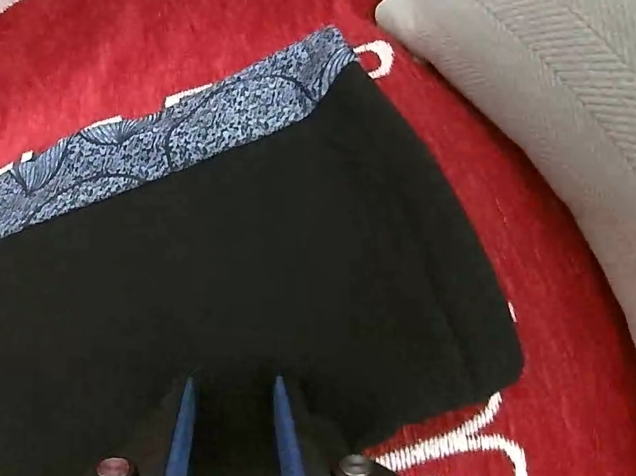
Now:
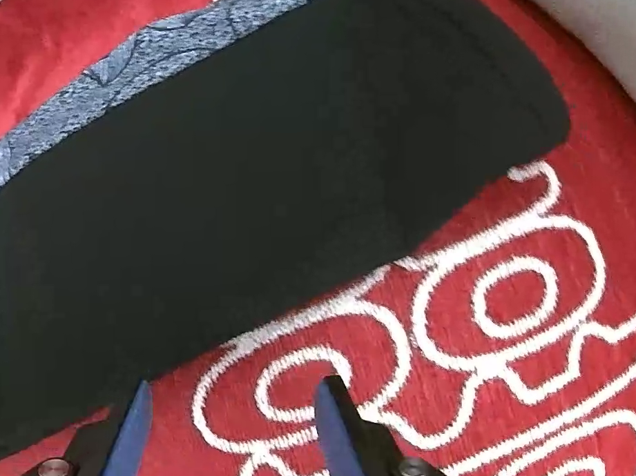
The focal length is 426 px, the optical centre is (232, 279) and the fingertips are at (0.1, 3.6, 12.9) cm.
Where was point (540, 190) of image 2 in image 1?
[476, 408]
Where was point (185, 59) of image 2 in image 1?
[112, 186]
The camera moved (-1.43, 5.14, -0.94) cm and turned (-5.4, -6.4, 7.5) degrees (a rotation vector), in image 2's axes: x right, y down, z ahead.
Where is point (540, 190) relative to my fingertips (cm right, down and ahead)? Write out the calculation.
In image 1: (476, 408)
Lens distortion: too large to triangulate
Depth by eye ≈ 12.0 cm
Right of the camera ≈ 11.0 cm
Down from the camera ≈ -3.2 cm
From the fingertips = (right, down, depth) - fingertips = (11.0, -3.2, 12.0) - (0.1, 3.6, 12.9) = (10.9, -6.8, -0.9) cm
Between the fingers? no
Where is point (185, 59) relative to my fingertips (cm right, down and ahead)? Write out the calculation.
In image 1: (112, 186)
Lens distortion: too large to triangulate
Depth by eye ≈ 17.3 cm
Right of the camera ≈ -2.1 cm
Down from the camera ≈ -10.0 cm
From the fingertips = (right, down, depth) - fingertips = (-2.1, -10.0, 17.3) - (0.1, 3.6, 12.9) = (-2.2, -13.6, 4.4) cm
Between the fingers? no
